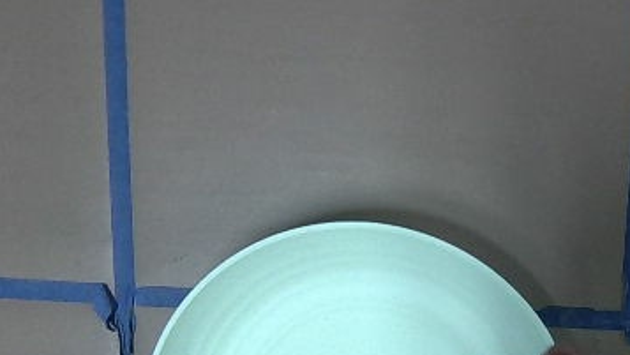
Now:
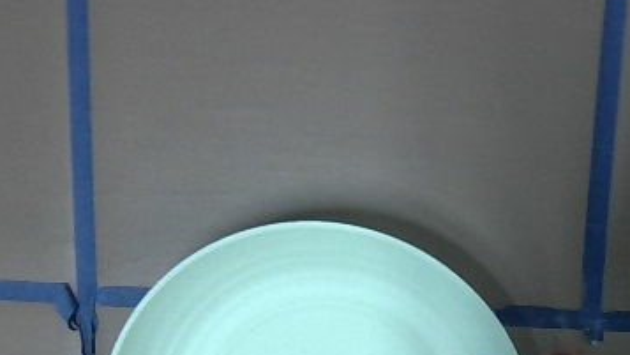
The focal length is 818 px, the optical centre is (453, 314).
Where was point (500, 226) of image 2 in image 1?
[541, 227]
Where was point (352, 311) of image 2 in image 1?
[392, 312]
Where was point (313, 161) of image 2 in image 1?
[353, 161]
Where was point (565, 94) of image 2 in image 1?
[608, 93]
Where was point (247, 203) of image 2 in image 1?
[287, 204]
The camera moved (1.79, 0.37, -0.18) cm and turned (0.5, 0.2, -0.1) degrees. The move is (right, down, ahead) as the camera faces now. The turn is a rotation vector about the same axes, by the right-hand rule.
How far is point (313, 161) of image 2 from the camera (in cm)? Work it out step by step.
Match in image 1: (353, 161)
Lens distortion: small
Without the rotation = (353, 161) rotated by (-0.5, -0.2, 0.1) degrees = (351, 168)
Parallax in x = 351 - 313 = 38 px
Pixels from centre = 351 - 453 = -102 px
Depth = (focal length · move right - pixels from centre · move ahead) / parallax = (818 · 1.79 - (-102) · (-0.18)) / 38 = (1464.22 - 18.36) / 38 = 1445.86 / 38 = 38.0 cm
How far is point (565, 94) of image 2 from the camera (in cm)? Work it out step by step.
Match in image 1: (608, 93)
Lens distortion: small
Without the rotation = (608, 93) rotated by (-0.5, -0.2, 0.1) degrees = (605, 101)
Parallax in x = 605 - 565 = 40 px
Pixels from centre = 605 - 453 = 152 px
Depth = (focal length · move right - pixels from centre · move ahead) / parallax = (818 · 1.79 - 152 · (-0.18)) / 40 = (1464.22 - (-27.36)) / 40 = 1491.58 / 40 = 37.3 cm
